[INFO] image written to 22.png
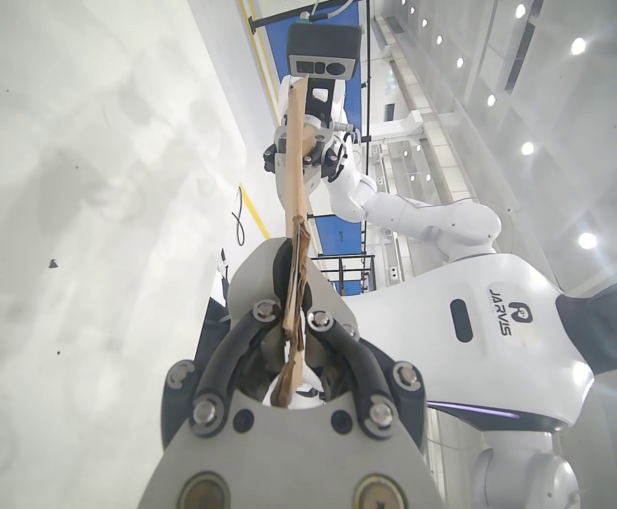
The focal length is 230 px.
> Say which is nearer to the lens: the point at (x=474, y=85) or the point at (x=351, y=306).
The point at (x=351, y=306).
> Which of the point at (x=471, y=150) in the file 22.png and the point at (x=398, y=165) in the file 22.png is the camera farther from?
The point at (x=398, y=165) in the file 22.png.
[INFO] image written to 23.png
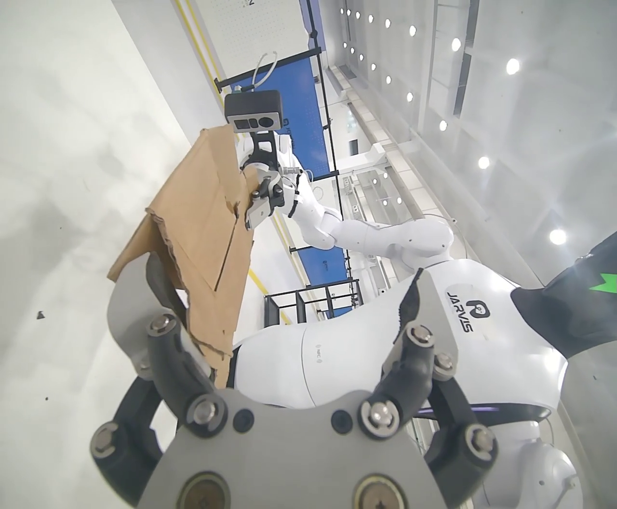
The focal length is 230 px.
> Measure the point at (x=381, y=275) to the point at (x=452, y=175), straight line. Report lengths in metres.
2.50 metres.
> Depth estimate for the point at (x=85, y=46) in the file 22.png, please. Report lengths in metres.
0.22 metres.
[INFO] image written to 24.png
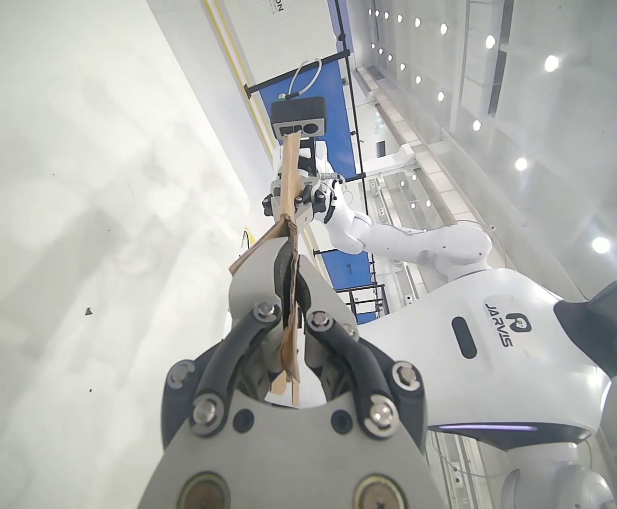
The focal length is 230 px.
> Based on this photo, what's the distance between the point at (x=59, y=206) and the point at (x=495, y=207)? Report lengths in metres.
5.84 metres.
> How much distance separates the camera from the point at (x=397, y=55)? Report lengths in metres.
5.86 metres.
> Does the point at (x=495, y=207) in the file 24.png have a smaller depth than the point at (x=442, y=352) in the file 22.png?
No.
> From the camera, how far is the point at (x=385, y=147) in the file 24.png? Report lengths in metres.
6.19 metres.
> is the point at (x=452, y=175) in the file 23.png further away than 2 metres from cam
Yes.
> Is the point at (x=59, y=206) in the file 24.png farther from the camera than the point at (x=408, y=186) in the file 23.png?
No.
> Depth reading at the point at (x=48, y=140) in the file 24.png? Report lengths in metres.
0.22 metres.
